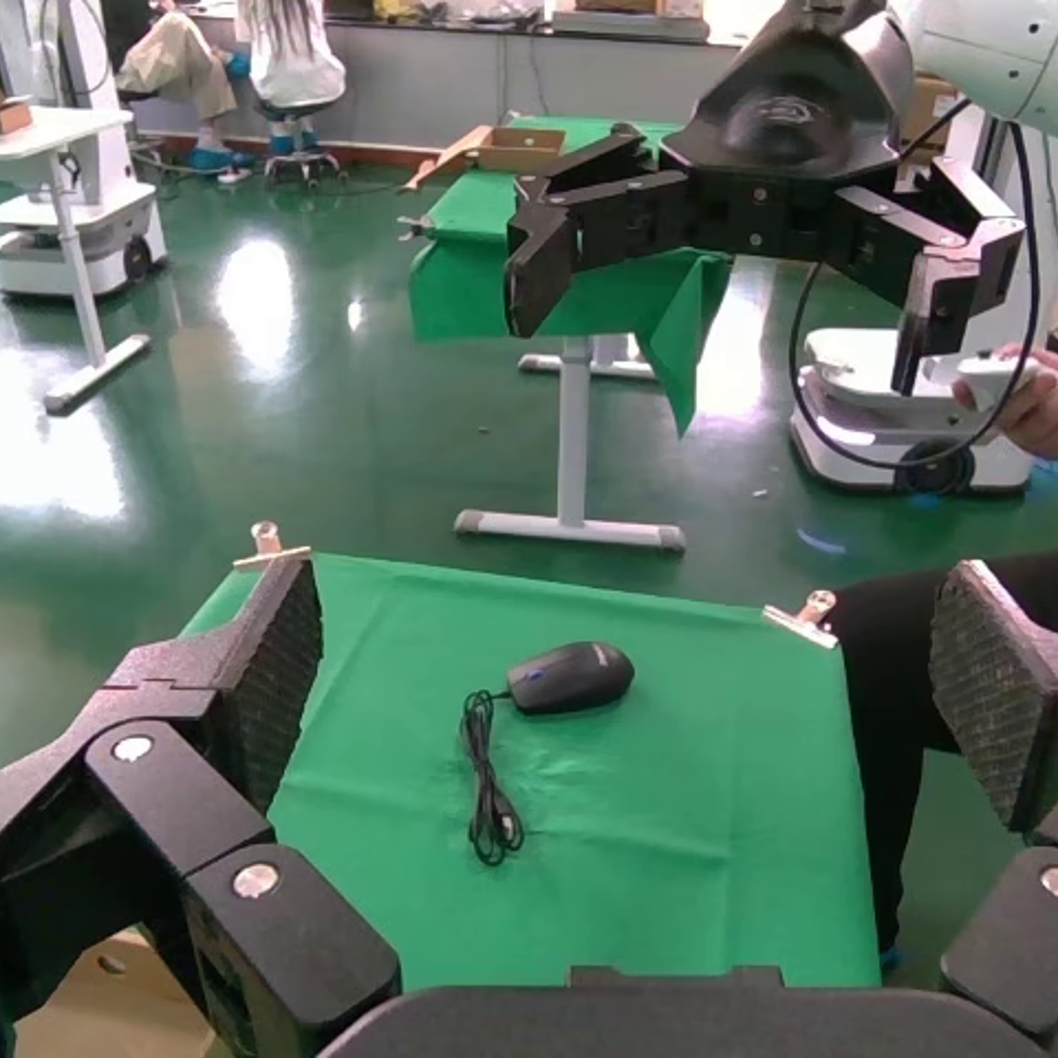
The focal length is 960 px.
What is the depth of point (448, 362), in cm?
312.5
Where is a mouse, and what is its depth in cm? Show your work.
Position in the image: (569, 682)
Edges: (509, 694), (631, 663)
Size in the image = sqrt((631 - 509)^2 + (694 - 663)^2) = 126 px
Actual size ≈ 10.3 cm
Depth = focal length * actual size / size in the image = 960 * 10.3 / 126 = 78.5 cm
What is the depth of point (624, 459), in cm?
259.8
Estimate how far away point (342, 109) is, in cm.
502.1
